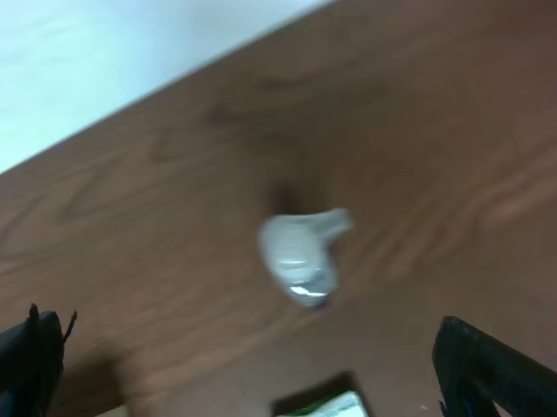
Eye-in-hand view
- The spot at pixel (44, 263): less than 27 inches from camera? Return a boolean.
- true
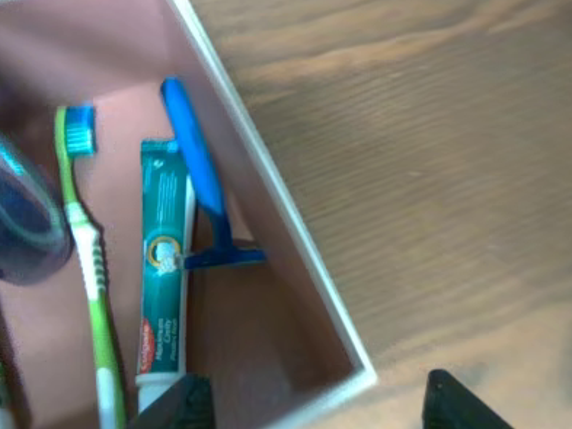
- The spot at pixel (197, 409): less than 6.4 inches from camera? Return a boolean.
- true
